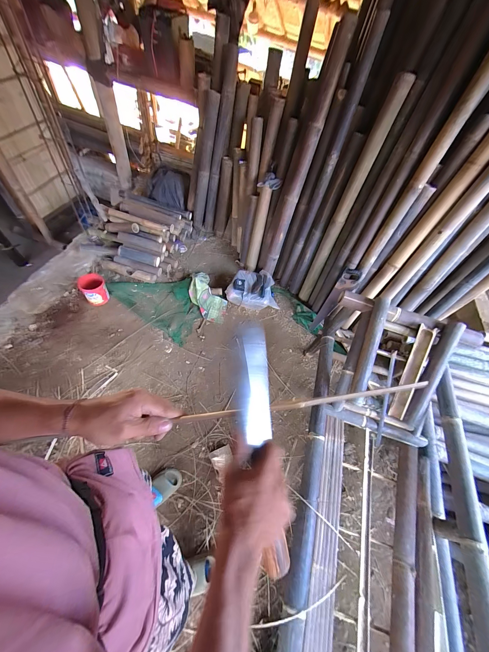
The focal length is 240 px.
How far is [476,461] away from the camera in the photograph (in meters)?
1.128

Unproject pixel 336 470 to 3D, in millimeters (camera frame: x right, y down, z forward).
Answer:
(374, 591, 993)

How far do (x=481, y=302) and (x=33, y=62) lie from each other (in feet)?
10.509

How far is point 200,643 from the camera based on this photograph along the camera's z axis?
23.6 centimetres

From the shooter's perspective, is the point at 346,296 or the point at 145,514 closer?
the point at 145,514

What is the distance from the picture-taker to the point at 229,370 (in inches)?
57.48

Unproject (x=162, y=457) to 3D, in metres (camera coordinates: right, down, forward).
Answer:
(-0.405, 0.650, 1.203)

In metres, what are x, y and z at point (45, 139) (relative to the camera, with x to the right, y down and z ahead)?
(-1.263, -1.184, 1.545)

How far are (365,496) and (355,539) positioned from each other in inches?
13.87

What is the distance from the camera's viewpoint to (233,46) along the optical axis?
1335mm

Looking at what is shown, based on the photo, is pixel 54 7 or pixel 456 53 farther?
pixel 54 7

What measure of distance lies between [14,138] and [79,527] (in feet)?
7.812

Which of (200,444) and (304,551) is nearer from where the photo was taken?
(304,551)

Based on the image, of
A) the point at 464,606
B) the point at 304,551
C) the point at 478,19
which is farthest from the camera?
the point at 464,606

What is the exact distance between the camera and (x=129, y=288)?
5.377 feet

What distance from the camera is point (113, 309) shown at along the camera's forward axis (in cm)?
155.2

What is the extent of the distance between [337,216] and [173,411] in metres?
1.495

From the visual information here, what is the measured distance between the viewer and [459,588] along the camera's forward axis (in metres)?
1.070

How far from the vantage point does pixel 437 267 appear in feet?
4.590

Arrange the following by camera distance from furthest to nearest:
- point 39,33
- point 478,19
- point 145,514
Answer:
point 39,33 > point 478,19 > point 145,514

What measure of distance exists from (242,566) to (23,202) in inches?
95.99

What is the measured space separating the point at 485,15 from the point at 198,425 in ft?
6.925

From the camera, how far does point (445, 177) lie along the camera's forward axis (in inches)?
46.36
